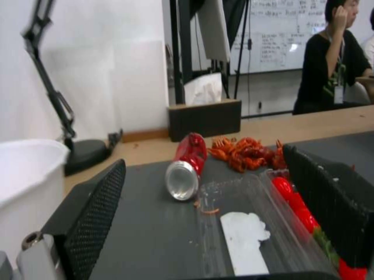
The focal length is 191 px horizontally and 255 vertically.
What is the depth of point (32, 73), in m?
0.590
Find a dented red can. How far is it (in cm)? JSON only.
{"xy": [188, 165], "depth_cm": 31.0}
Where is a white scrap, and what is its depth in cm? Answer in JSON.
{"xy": [244, 241], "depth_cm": 23.1}
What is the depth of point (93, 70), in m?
0.613
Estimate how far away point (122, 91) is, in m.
0.608
